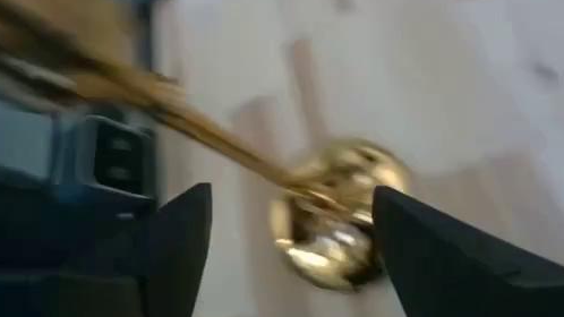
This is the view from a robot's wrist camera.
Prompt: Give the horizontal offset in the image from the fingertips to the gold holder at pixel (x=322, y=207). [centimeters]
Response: From here, 1.7 cm right.

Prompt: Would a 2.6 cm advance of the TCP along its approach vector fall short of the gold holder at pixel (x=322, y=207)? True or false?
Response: True

